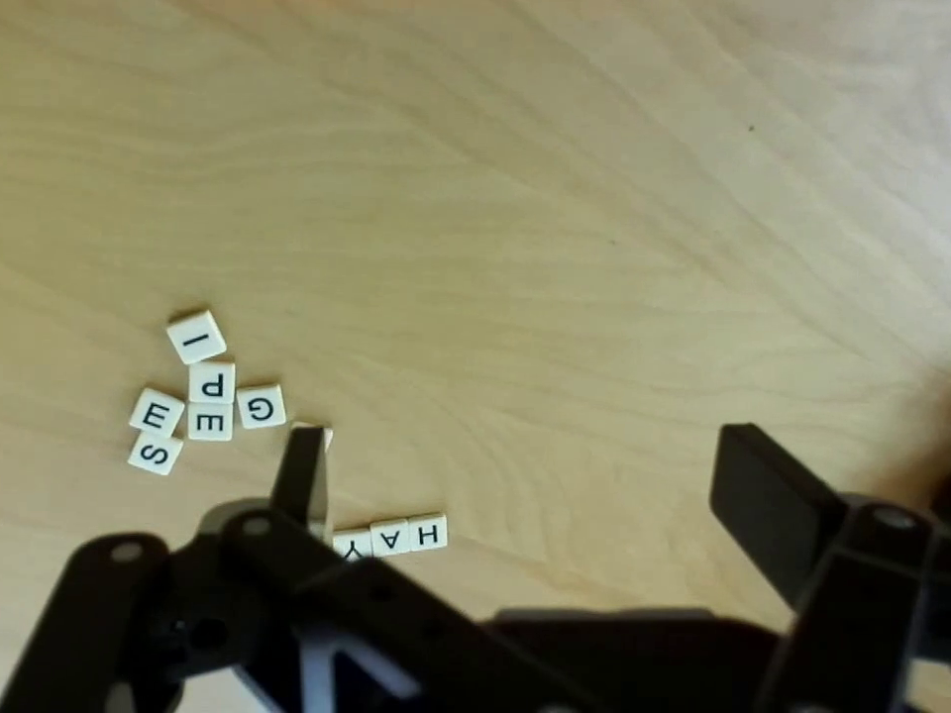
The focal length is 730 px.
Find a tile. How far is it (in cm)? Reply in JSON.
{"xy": [196, 335], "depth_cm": 29.5}
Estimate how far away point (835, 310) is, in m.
0.330
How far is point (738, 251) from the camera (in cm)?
31.1
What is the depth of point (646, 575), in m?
0.393
